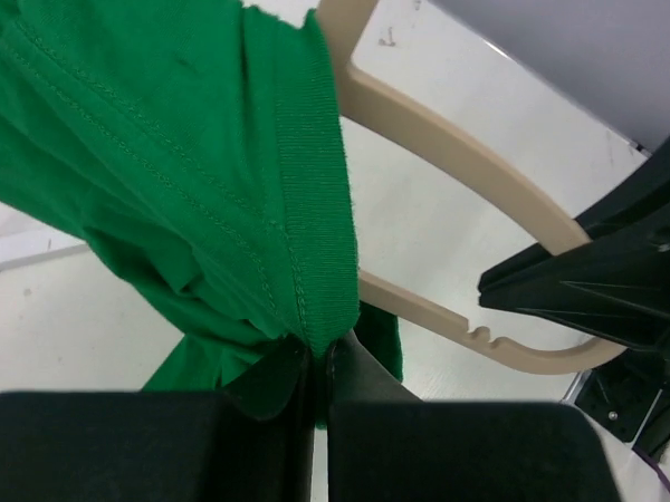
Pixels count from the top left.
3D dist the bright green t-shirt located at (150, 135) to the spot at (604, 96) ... 68 centimetres.
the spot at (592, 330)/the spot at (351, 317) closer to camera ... The spot at (351, 317).
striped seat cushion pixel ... No striped seat cushion in this image.
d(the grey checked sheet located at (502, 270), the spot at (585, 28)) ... Can't see any grey checked sheet.
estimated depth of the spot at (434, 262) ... 52 centimetres.
